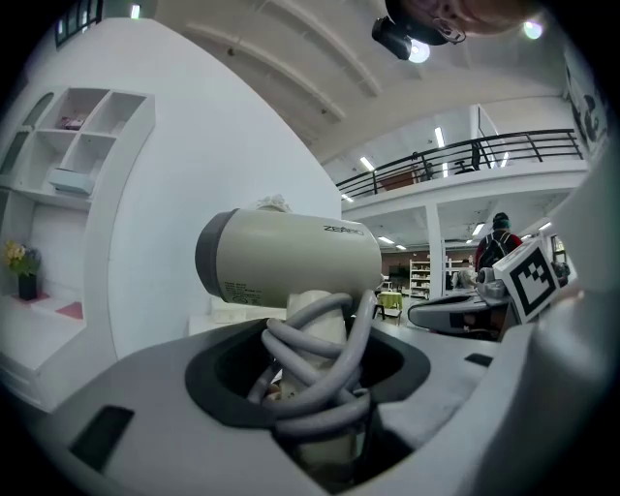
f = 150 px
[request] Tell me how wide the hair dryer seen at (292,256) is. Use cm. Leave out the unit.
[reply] 6.0
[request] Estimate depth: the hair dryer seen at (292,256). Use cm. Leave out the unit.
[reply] 9.5
